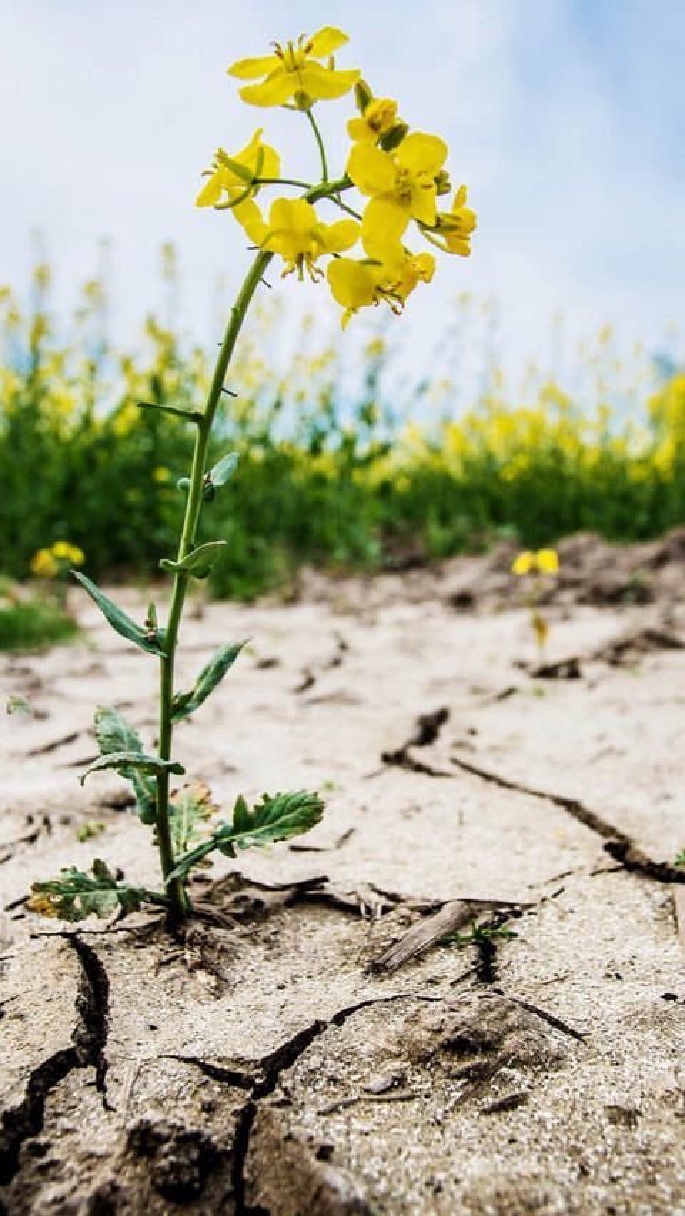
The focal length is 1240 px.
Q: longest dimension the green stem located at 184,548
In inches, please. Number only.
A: 5.9
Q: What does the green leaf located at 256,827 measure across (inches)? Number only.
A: 0.5
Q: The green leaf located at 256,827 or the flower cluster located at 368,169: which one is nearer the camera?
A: flower cluster
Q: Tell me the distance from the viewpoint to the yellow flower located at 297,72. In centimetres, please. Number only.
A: 22.6
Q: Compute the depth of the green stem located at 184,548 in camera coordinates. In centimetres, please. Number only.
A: 25.4
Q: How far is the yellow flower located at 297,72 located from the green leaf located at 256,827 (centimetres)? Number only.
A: 15.1
